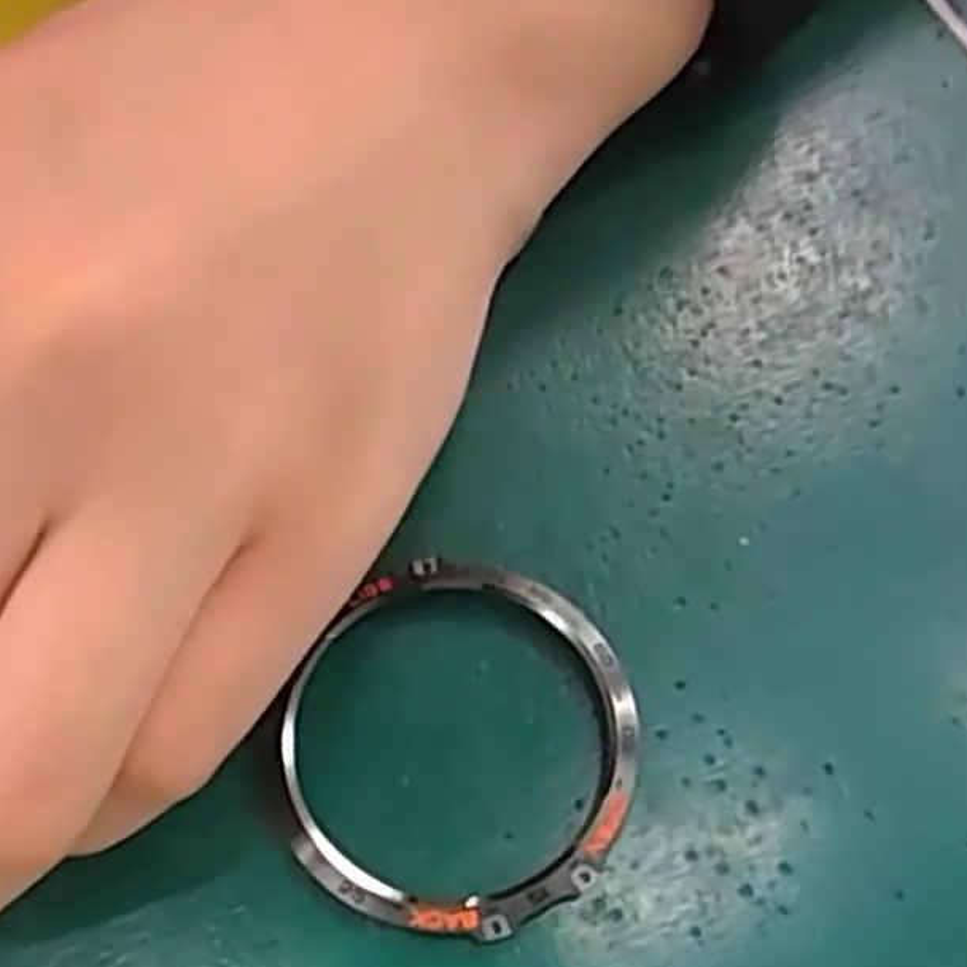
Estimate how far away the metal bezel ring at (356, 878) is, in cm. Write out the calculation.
Edge pixels: (458, 561), (458, 936)
True size: about 4.7 cm
Apparent size = 936 - 561 = 375 px
Focal length: about 1190 px
Depth = focal length * true size / apparent size = 1190 * 4.7 / 375 = 14.9 cm
